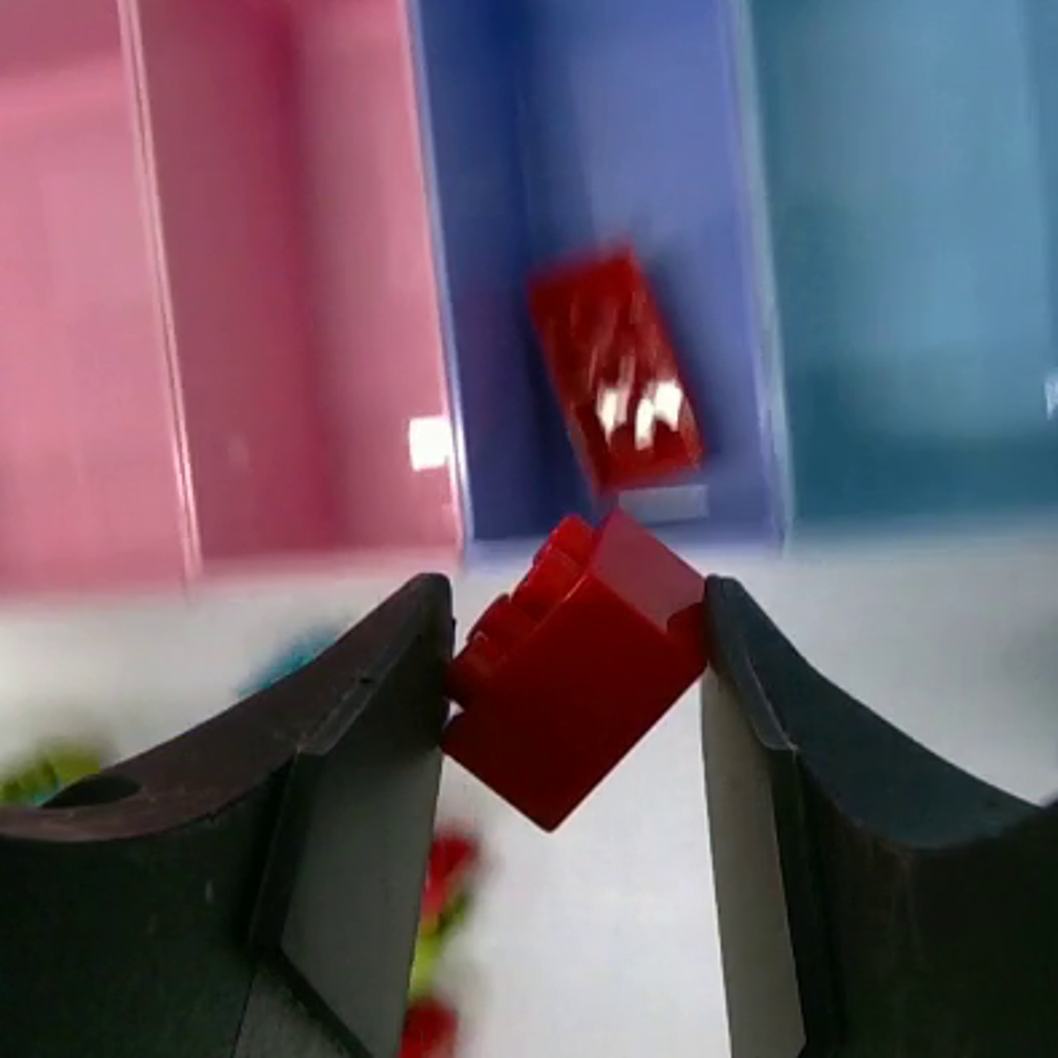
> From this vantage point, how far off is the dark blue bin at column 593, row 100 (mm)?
301 millimeters
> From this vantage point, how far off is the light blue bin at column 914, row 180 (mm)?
284 millimeters
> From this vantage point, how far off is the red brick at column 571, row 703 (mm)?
131 millimeters
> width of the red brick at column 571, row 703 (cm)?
2.5 centimeters
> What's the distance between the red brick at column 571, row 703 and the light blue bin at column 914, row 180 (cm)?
20.6 centimeters
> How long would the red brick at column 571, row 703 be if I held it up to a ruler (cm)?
3.9 centimeters
